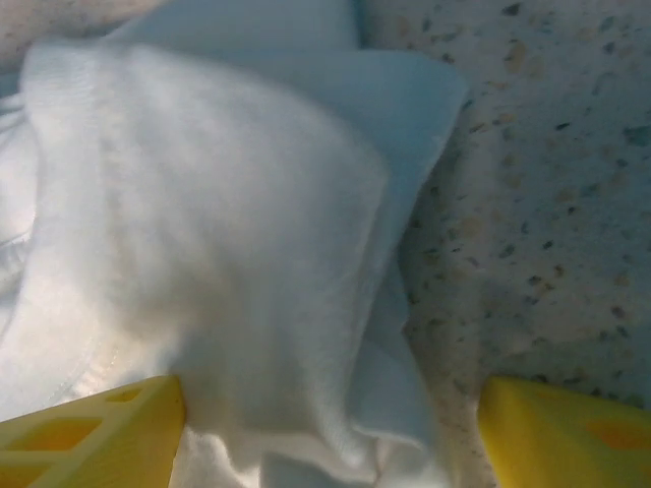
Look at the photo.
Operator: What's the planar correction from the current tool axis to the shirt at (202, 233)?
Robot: left by 2.7 centimeters; up by 3.8 centimeters
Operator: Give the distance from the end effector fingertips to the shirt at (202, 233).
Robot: 4.8 centimeters
